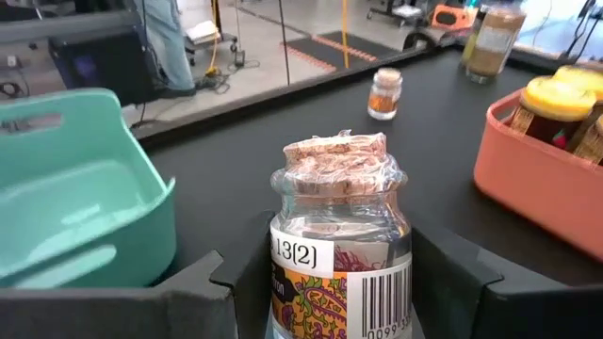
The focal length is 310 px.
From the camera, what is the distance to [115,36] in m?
2.017

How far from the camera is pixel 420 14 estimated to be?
12.804 ft

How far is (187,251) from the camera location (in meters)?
0.246

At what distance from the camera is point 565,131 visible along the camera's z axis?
247mm

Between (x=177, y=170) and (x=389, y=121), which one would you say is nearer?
(x=177, y=170)

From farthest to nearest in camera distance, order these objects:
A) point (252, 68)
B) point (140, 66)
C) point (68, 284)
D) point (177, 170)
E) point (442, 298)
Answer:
point (252, 68) → point (140, 66) → point (177, 170) → point (68, 284) → point (442, 298)

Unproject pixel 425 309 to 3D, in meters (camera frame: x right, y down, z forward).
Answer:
(0.031, 0.035, 0.078)

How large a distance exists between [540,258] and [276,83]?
8.001 ft

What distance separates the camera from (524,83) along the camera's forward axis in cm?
55.4

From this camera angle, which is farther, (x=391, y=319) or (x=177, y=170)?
(x=177, y=170)

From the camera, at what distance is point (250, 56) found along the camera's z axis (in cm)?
298.1

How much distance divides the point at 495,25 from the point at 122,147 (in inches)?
22.79

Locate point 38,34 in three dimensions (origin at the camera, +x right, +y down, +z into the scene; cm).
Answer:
(-187.6, -97.8, 213.5)

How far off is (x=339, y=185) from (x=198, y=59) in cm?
317.8

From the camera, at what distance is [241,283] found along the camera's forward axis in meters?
0.063

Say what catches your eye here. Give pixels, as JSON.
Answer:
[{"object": "small glass jar", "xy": [340, 234]}]

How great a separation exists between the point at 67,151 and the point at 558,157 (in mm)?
440

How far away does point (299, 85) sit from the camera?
0.465 m
